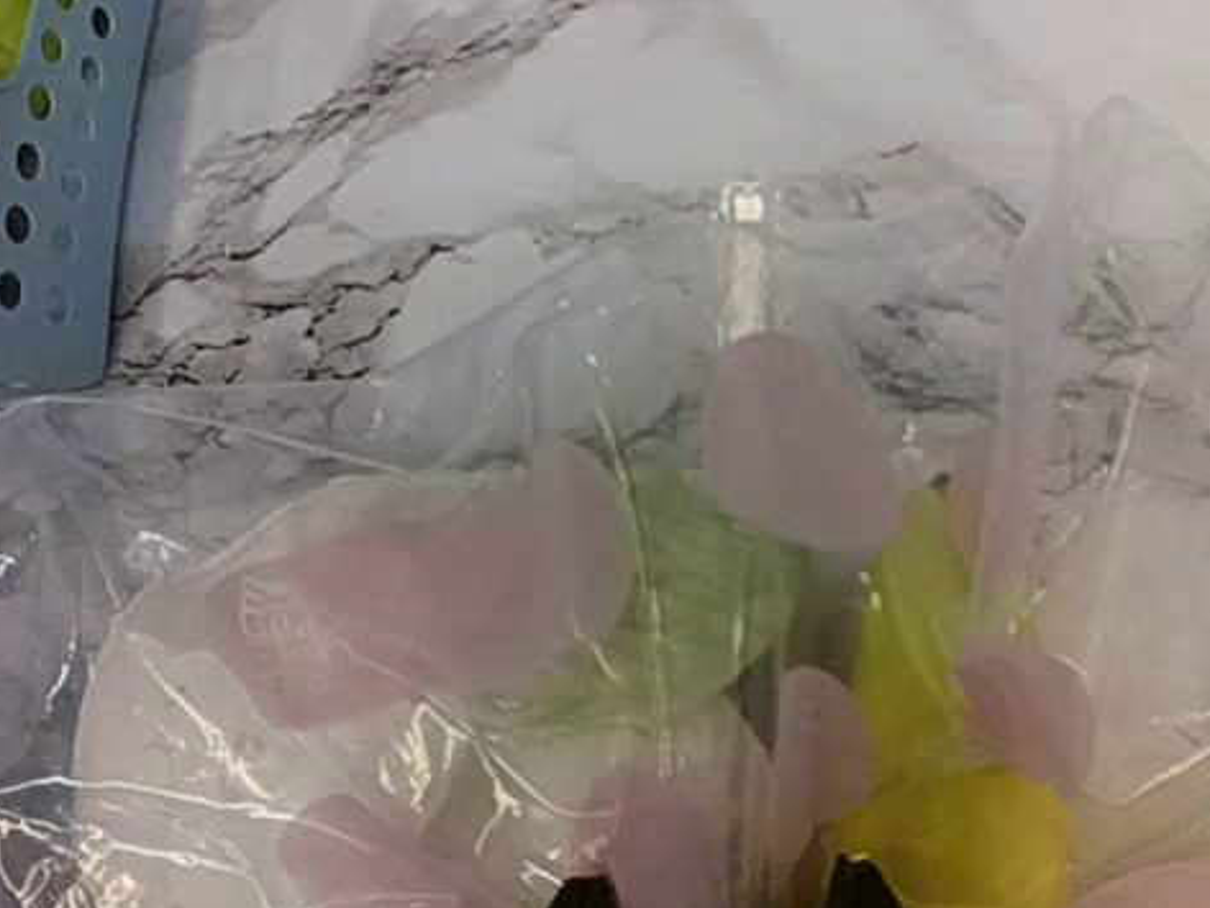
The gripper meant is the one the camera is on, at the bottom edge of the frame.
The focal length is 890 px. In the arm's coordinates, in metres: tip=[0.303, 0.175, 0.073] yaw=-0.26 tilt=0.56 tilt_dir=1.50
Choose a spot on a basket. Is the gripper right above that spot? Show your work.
Basket: pixel (8, 162)
Spot straight below the gripper: (718, 905)
Offset right in the image ≈ -0.152 m
Offset up in the image ≈ 0.119 m
Image right, in the arm's axes = (cos(yaw), sin(yaw)) = (cos(-0.26), sin(-0.26)) = (0.966, -0.257)
Image up, in the arm's axes = (-sin(yaw), cos(yaw)) = (0.257, 0.966)
Move = offset right × image right + offset up × image up = -0.152 × (0.966, -0.257) + 0.119 × (0.257, 0.966) = (-0.116, 0.154) m
Goal = tip + move = (0.303, 0.175) + (-0.116, 0.154) = (0.187, 0.329) m
Length of the move = √((-0.116)² + 0.154²) = 0.193 m
Lined up (within 0.02 m)? 0.193 ≥ 0.02, so no
